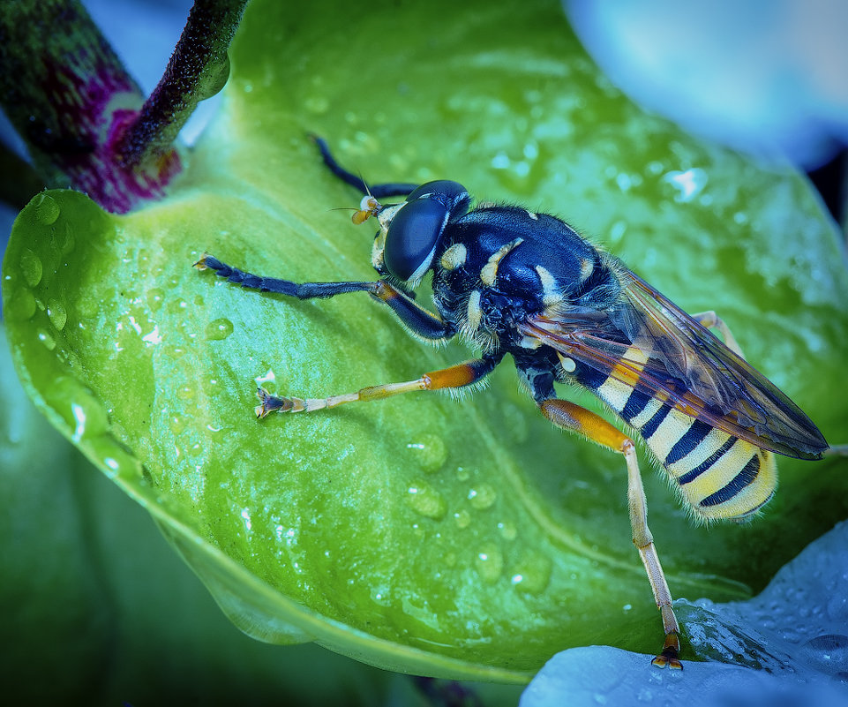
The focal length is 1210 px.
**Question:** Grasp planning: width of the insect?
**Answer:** Roughly 0.5 cm.

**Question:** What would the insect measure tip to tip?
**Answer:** Roughly 1.9 cm.

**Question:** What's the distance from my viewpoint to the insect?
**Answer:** Roughly 3.8 cm.

